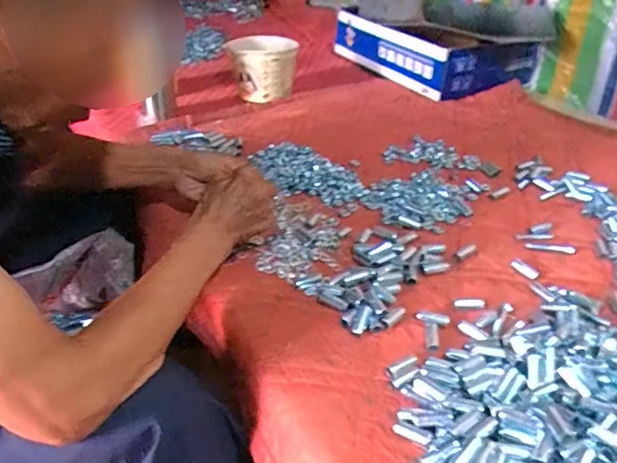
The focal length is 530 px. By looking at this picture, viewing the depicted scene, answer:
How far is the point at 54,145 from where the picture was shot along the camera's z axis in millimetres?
737

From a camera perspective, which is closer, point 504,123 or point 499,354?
point 499,354

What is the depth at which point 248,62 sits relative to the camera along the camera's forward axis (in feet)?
3.578

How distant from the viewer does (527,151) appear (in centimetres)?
98.2

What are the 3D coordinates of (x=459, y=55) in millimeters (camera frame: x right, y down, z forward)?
(314, -368, 1107)

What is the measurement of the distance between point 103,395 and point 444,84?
0.938 meters

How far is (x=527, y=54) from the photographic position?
3.968ft

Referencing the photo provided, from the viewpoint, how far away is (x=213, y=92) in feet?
3.851

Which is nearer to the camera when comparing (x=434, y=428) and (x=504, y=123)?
(x=434, y=428)

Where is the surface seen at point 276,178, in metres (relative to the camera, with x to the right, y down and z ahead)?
(-0.051, -0.083, 0.841)

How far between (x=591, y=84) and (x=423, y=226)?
0.667m

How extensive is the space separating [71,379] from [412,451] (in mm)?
304

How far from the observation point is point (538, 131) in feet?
3.433

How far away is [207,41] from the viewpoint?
1553mm

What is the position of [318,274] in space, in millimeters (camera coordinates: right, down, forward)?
(13, 55, 670)

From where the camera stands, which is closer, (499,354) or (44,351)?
(44,351)

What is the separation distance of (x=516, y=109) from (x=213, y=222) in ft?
2.647

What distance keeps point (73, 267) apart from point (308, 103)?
1.831 feet

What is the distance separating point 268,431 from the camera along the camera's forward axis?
534 mm

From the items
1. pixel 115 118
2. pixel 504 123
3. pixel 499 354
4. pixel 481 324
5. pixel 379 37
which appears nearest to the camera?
pixel 499 354

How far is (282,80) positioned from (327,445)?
828 millimetres

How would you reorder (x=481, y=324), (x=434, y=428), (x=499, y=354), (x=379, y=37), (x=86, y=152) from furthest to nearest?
(x=379, y=37) → (x=86, y=152) → (x=481, y=324) → (x=499, y=354) → (x=434, y=428)

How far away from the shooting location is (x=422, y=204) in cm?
80.2
